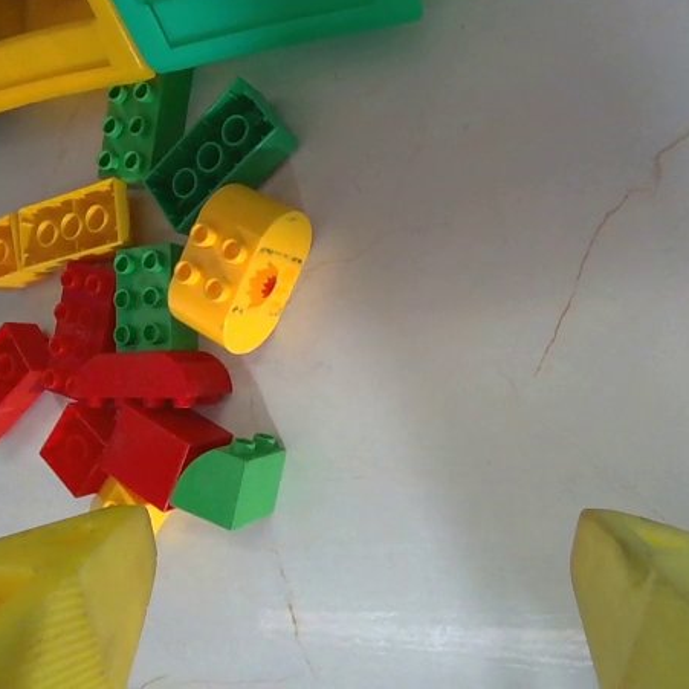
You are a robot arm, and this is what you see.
Where's the red block at pixel (0, 384) relative to the claw, left or right?

Left

Does reaching the small green brick at pixel (228, 486) mean moving the hand left or right?

Left

Does the TCP fall short of the small green brick at pixel (228, 486) after 210 mm along its heading? (Y/N)

N

